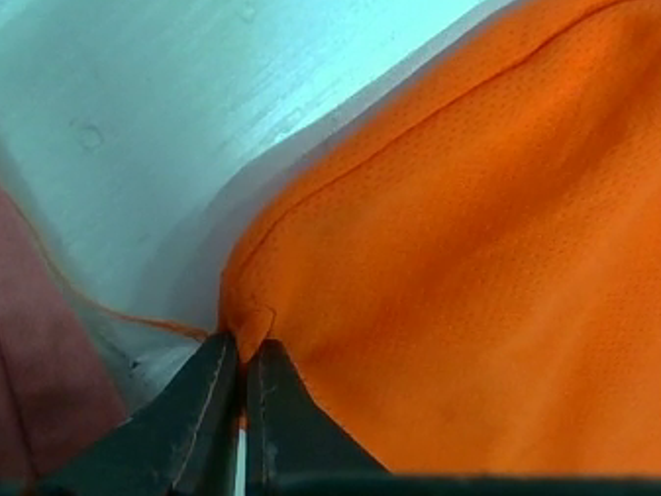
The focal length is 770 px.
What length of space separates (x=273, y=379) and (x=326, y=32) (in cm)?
6.0

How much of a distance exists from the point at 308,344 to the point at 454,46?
60mm

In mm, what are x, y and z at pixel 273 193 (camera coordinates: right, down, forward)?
(-11, -10, 141)

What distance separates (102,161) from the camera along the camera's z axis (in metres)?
0.132

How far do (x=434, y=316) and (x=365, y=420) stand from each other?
0.082ft

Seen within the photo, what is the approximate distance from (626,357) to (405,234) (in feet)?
0.181

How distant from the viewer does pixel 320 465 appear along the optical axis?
0.274 ft

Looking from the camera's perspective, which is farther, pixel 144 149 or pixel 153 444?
pixel 144 149

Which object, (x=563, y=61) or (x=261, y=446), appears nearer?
(x=261, y=446)

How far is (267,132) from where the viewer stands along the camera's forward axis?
0.137 meters

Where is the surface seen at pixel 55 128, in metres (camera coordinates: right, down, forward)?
(-0.047, -0.020, 0.128)

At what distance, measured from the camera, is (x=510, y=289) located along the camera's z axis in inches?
5.58

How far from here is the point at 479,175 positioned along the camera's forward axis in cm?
14.0

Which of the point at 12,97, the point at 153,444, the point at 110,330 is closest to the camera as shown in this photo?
the point at 153,444

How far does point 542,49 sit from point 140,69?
6.9 centimetres

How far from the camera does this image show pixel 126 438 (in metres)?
0.091

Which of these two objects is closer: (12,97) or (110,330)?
(12,97)

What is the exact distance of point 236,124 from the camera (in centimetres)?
13.5

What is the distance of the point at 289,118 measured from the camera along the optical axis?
137 mm

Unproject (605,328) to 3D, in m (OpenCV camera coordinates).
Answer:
(0.054, 0.016, 0.155)

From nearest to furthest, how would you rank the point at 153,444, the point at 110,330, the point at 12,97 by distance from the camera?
the point at 153,444, the point at 12,97, the point at 110,330

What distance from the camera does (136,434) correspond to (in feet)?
0.304

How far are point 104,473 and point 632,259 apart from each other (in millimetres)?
110
